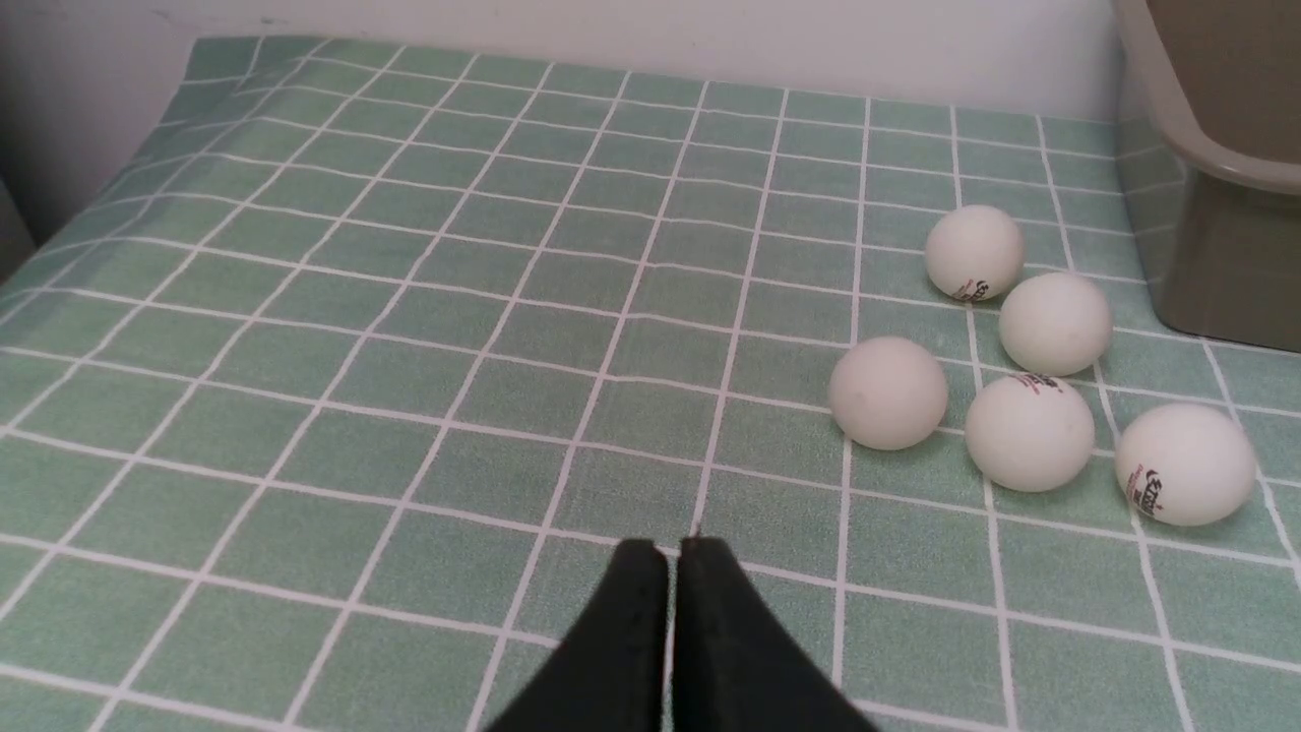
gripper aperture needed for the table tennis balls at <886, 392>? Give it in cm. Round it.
Probably around 4 centimeters.

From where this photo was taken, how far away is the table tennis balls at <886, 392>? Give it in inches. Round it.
Its depth is about 12 inches.

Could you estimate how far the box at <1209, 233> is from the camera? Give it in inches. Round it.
Estimated at 13 inches.

